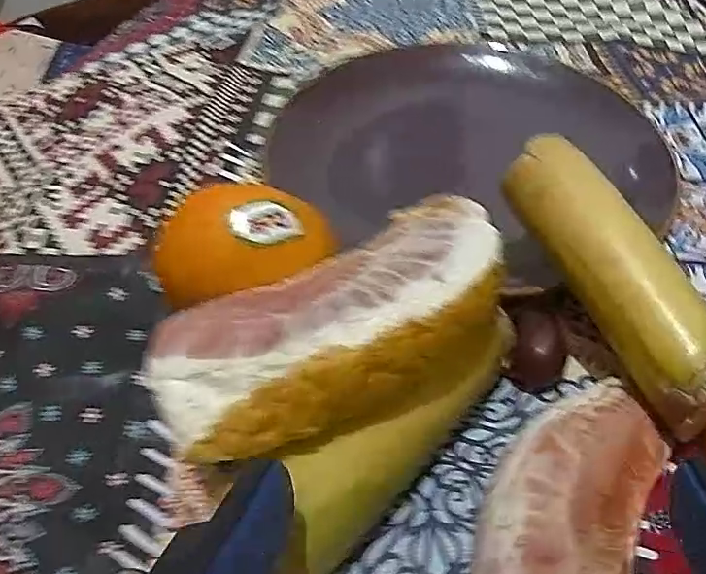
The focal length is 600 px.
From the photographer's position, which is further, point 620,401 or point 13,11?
point 13,11

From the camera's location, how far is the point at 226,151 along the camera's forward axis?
27.8cm

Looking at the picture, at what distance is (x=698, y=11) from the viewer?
528mm

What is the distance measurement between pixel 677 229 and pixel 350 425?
0.579ft

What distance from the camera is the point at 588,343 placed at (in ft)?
0.645

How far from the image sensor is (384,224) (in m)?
0.248

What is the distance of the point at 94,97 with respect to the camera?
0.317m

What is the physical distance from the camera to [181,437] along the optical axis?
13.3cm

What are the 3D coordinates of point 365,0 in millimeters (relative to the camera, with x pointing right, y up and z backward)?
(1, 245, -473)

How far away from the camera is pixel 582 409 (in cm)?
15.8

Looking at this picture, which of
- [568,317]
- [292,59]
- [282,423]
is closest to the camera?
[282,423]

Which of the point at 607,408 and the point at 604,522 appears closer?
the point at 604,522

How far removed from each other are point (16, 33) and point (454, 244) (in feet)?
3.146

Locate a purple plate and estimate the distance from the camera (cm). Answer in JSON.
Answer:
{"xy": [473, 120], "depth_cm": 29.5}

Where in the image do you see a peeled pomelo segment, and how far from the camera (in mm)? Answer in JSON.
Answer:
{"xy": [560, 548], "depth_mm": 128}

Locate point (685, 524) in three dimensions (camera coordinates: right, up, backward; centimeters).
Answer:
(5.8, -4.4, -9.0)

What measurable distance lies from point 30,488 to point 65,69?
834 mm

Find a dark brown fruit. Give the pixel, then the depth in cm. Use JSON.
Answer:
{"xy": [536, 349], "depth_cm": 18.4}

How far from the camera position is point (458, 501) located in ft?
0.518

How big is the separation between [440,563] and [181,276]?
4.33 inches
